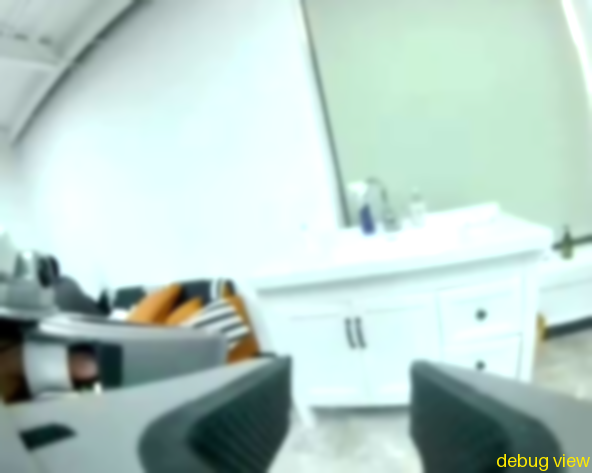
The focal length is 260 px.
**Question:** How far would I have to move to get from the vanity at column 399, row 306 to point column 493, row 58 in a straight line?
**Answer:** around 1373 mm

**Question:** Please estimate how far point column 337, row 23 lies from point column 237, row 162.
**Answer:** around 956 mm

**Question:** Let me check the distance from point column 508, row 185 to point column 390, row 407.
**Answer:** around 1279 mm

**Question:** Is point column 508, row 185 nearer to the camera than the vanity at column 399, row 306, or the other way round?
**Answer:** the vanity at column 399, row 306

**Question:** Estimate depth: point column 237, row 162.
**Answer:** around 1387 mm

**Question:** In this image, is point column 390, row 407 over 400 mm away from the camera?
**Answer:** yes

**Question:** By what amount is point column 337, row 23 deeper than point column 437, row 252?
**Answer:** around 534 mm

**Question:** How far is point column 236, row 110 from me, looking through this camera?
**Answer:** around 1333 mm

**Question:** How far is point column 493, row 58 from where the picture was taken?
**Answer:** around 962 mm

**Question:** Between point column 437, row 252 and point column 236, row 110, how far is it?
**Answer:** around 1220 mm

